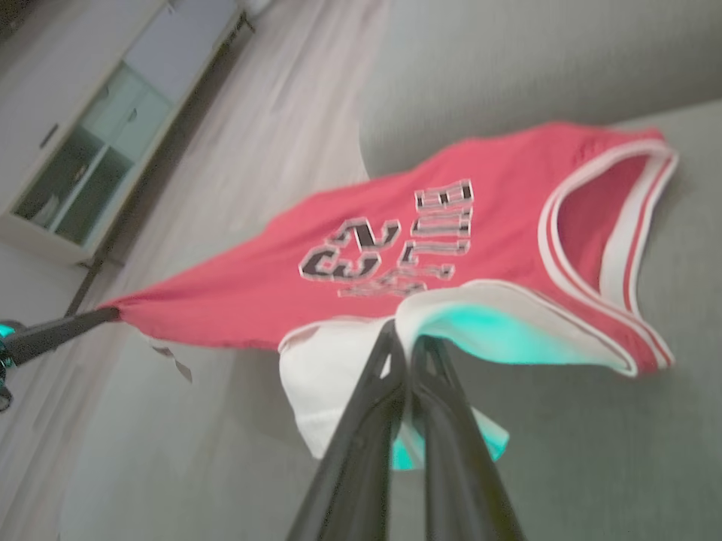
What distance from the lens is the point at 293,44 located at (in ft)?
7.20

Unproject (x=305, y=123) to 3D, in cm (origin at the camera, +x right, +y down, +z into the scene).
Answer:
(-21.9, -59.2, 157.9)

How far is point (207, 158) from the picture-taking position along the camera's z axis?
210.1 centimetres

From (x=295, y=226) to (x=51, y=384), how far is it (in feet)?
6.73

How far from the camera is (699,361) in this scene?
0.18 metres

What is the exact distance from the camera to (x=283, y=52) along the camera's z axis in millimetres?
2241

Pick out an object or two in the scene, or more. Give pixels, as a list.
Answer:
- low glass-fronted cabinet (96, 150)

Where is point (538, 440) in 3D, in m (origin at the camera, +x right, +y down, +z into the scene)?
(0.107, 0.103, 0.205)

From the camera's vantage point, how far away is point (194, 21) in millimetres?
2485

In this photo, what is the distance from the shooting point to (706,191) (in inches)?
8.80

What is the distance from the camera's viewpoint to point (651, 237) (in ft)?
0.74

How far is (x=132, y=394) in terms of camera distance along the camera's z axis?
0.55 meters

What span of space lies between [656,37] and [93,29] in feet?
9.69

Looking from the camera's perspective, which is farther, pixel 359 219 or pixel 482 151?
pixel 359 219

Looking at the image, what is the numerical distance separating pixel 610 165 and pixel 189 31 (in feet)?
9.42

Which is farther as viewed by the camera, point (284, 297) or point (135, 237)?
point (135, 237)

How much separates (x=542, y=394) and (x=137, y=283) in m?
1.96
